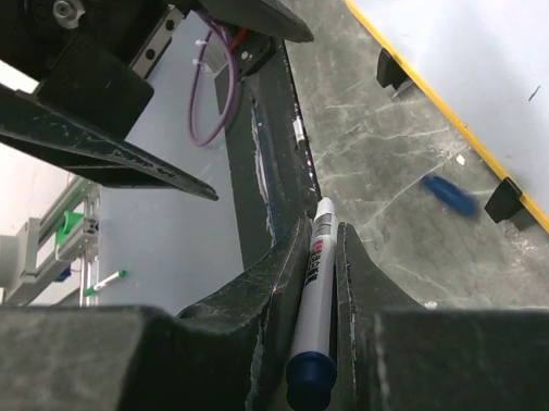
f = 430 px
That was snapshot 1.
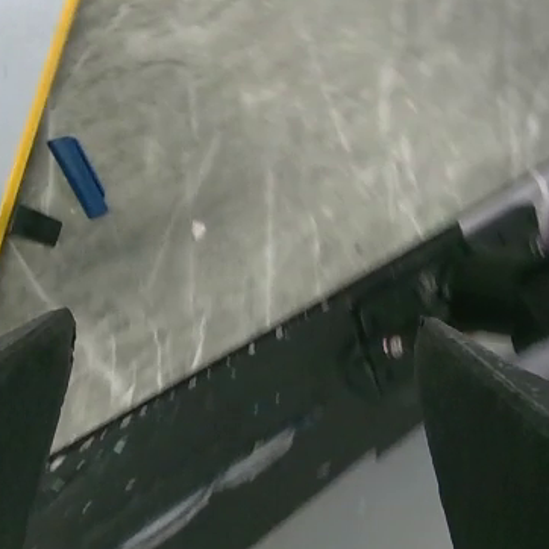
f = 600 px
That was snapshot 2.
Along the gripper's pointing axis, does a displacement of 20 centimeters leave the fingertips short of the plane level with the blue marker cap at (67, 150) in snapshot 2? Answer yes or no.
no
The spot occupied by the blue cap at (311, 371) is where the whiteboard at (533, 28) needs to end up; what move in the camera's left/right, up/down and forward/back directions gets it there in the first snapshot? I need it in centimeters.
10.4 centimeters left, then 11.5 centimeters down, then 13.0 centimeters back
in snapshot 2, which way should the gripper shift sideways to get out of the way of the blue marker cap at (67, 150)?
right
